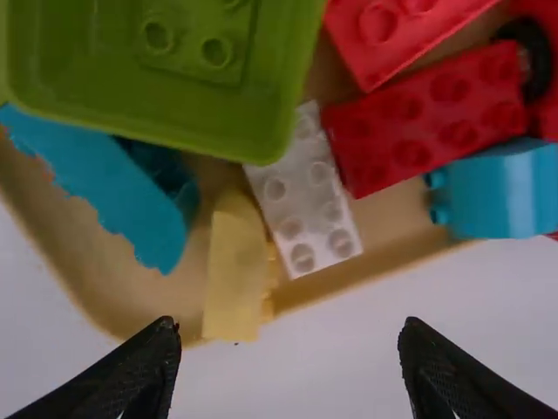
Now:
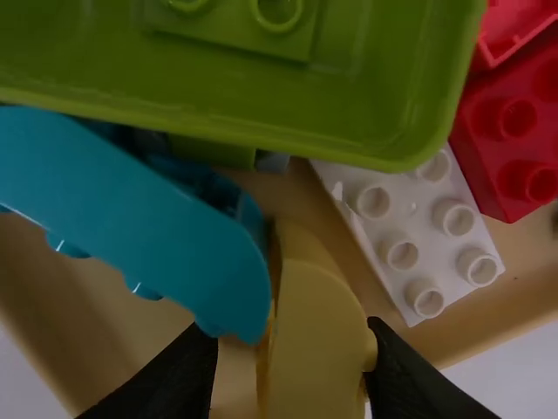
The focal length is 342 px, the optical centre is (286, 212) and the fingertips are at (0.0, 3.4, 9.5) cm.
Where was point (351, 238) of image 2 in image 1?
[263, 214]
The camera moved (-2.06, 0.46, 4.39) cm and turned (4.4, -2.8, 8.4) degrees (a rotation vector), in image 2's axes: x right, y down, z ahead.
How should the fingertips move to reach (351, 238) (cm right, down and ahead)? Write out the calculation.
Same point in image 1: (263, 214)
Lens distortion: small
With the camera's turn undone = (263, 214) rotated by (-4.4, 2.8, -8.4) degrees = (282, 242)
Shift in x = 282 - 351 = -69 px
Pixels from centre = 282 - 286 = -4 px
Depth = (focal length × move right - pixels from centre × move ahead) / shift = (342 × (-2.06) - (-4) × 4.39) / (-69) = (-704.52 - (-17.56)) / (-69) = -686.96 / (-69) = 10.0 cm
Right of the camera = (x - centre x) × depth / focal length = (351 - 286) × 10.0 / 342 = 1.9 cm
Down from the camera = (y - centre y) × depth / focal length = (238 - 212) × 10.0 / 342 = 0.8 cm
From the fingertips = (right, down, depth) - fingertips = (1.9, 0.8, 10.0) - (0.0, 3.4, 9.5) = (1.9, -2.6, 0.5) cm
Between the fingers? no
